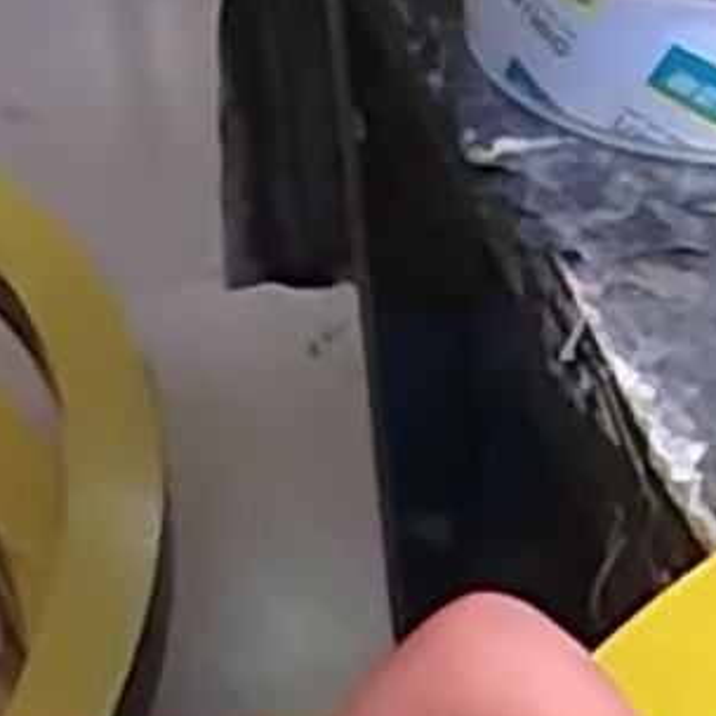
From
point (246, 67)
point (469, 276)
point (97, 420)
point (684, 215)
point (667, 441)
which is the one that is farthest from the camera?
point (97, 420)

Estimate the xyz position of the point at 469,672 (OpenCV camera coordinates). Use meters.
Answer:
(0.010, 0.028, 0.160)

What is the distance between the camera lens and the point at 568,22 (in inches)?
10.16

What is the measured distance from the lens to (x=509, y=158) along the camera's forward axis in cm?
26.5

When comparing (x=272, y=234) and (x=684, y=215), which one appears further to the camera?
(x=272, y=234)

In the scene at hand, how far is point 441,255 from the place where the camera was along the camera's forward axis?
0.507 metres

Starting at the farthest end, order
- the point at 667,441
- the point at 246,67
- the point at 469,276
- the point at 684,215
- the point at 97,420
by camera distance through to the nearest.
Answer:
1. the point at 97,420
2. the point at 246,67
3. the point at 469,276
4. the point at 684,215
5. the point at 667,441

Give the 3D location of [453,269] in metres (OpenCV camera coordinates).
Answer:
(0.027, -0.025, 0.507)

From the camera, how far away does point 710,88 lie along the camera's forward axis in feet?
0.830

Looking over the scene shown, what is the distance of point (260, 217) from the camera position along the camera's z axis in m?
0.728

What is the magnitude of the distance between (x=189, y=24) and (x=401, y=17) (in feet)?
5.746

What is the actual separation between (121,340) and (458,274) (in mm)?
556

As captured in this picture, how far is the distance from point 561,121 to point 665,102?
0.74 inches

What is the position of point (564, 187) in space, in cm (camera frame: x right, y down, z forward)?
(3.1, -2.5, 26.0)

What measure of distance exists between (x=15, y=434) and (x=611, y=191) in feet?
2.765

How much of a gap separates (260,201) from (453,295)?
0.224 metres

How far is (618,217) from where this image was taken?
25.4 cm

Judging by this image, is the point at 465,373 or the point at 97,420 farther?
the point at 97,420

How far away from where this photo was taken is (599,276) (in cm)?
24.5

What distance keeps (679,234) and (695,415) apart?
3.7 centimetres

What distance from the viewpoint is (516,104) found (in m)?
0.277

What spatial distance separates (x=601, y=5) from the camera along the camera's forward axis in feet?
0.823
